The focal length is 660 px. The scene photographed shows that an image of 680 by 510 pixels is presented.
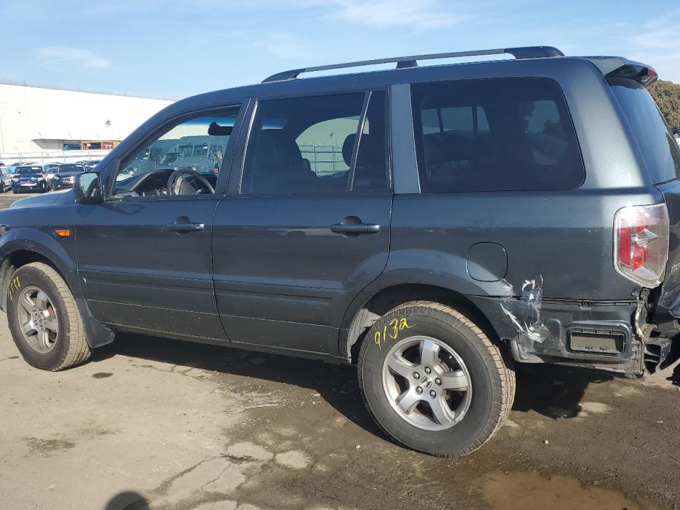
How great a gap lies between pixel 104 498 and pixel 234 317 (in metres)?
1.33

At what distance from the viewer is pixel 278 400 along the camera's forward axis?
455 cm

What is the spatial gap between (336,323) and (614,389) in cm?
212

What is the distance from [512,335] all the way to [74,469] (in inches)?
97.2

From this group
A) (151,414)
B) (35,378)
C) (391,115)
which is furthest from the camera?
(35,378)

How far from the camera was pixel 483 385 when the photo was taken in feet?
11.1

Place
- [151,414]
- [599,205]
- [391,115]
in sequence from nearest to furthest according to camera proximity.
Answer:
[599,205], [391,115], [151,414]

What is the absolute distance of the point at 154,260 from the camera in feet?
14.7

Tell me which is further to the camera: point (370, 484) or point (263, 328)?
point (263, 328)

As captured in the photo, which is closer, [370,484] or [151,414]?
[370,484]

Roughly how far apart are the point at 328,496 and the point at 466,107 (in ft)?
6.94

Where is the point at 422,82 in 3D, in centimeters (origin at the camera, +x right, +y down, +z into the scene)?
(45, -94, 365)

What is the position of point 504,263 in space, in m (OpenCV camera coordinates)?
(0.81, 0.04, 3.26)

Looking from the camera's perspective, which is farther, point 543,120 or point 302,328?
point 302,328

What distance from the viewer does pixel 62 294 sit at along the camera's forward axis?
504 centimetres

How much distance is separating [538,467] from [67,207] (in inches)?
148

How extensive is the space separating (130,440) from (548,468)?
2423 millimetres

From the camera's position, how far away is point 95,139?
78382mm

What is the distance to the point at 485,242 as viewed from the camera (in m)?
3.29

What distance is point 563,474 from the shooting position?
3.38m

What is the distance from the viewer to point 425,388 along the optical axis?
3.59 metres

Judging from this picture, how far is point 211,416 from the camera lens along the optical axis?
4305 millimetres

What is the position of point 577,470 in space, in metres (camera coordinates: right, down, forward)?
(1.25, 1.13, 3.42)
